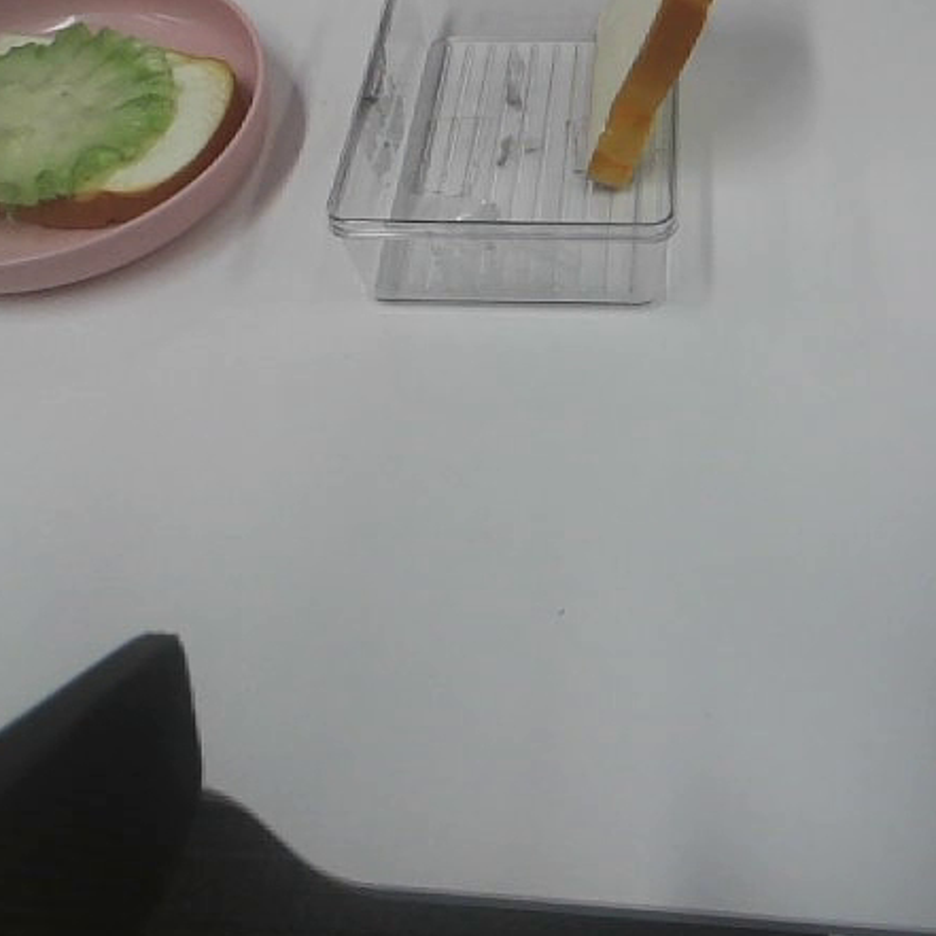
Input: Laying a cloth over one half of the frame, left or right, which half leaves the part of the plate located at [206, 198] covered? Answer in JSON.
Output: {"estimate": "left"}
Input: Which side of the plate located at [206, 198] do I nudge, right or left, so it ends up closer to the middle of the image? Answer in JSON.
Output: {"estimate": "left"}
